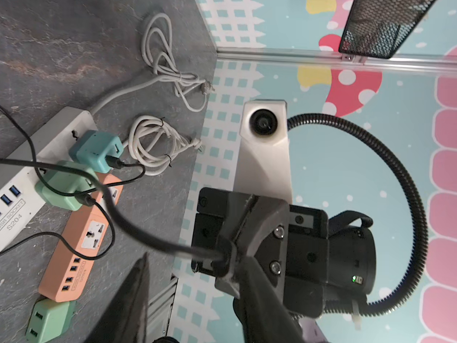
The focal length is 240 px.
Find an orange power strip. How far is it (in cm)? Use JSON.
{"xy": [68, 272], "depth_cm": 30.7}
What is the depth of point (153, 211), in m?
0.57
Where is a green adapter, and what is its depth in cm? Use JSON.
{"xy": [50, 318], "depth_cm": 30.0}
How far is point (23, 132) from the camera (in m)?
0.24
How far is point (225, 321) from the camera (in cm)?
71.8
